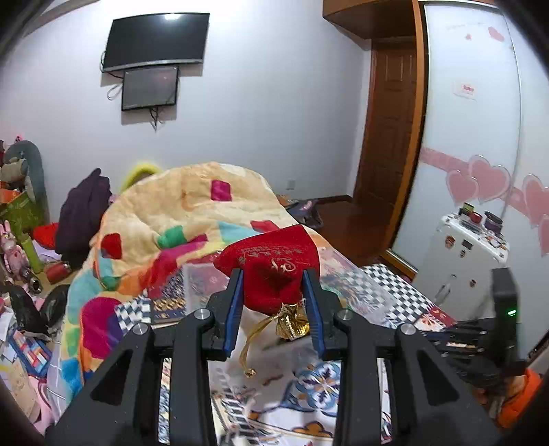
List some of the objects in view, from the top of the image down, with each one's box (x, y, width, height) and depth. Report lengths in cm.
- brown wooden door: [353, 40, 64, 173], 181.0 cm
- black monitor: [121, 66, 58, 45], 98.7 cm
- colorful blanket: [59, 162, 237, 239], 65.3 cm
- black plastic bag: [285, 199, 39, 31], 161.4 cm
- clear plastic box: [183, 263, 46, 51], 29.0 cm

